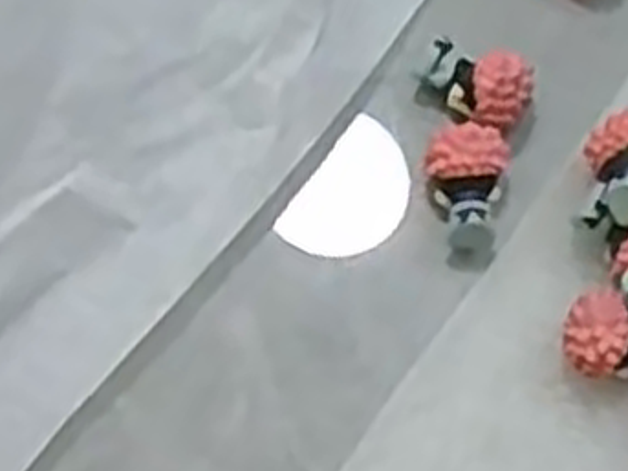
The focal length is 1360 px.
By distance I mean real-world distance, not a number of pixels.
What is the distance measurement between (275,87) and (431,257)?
0.187 feet

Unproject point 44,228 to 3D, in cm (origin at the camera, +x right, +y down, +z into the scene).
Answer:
(-6.5, -0.2, 33.3)

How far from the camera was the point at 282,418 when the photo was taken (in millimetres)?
325

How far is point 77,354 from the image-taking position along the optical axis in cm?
32.8

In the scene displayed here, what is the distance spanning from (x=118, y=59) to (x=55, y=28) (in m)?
0.017

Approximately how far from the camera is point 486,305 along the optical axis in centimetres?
32.9

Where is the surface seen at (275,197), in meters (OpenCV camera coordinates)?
(-0.009, -0.009, 0.339)

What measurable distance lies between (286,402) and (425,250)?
0.168 feet

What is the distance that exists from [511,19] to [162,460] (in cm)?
14.6

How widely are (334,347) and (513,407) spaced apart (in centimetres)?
4.6

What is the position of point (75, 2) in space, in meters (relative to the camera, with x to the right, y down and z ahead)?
(-0.057, -0.056, 0.333)

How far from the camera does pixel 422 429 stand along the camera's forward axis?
32.0cm

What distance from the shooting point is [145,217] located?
337 millimetres

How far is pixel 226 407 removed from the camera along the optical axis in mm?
329

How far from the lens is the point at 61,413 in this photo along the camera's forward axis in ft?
1.061

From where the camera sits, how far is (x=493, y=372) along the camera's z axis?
0.323 m

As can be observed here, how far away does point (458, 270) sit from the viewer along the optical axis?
334 millimetres

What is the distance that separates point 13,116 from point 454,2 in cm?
11.8
